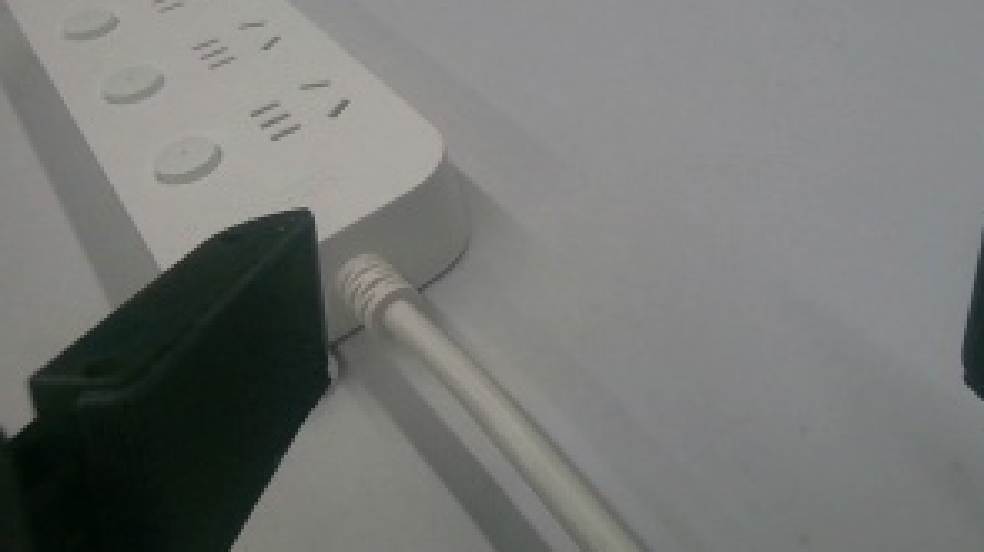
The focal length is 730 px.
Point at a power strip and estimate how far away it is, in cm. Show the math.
Position in the image: (242, 125)
Edge pixels: (112, 180), (341, 48)
Size in pixels = sqrt((341 - 112)^2 + (180 - 48)^2) = 264 px
Physical size ≈ 6.7 cm
Distance from the camera = focal length * physical size / size in pixels = 730 * 6.7 / 264 = 18.5 cm
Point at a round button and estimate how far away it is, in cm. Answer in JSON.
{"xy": [189, 158], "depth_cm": 17.0}
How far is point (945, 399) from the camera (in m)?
0.155
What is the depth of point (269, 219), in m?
0.088
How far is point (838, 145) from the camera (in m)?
0.215
